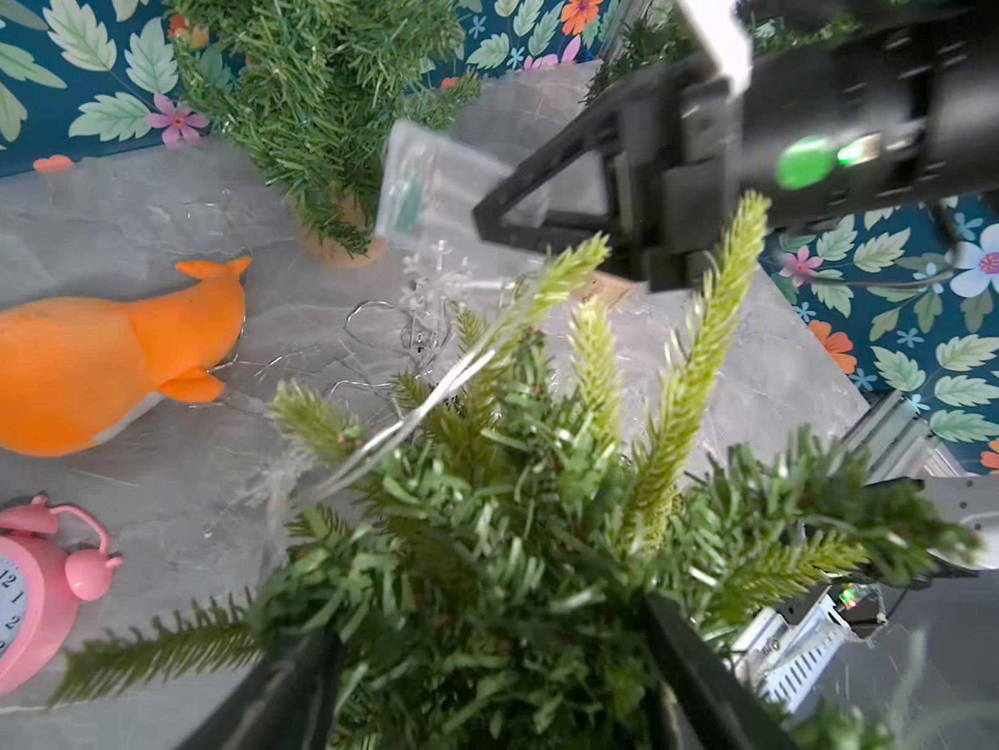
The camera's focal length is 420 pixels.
Forward distance along the gripper's pointing direction, fingertips to the pink alarm clock at (3, 587)? Reply in plain English.
=> Estimated 13.8 cm.
What is the lateral distance, with direction, from the gripper tips to the pink alarm clock at (3, 587)? Reply in plain English.
=> 34.8 cm left.
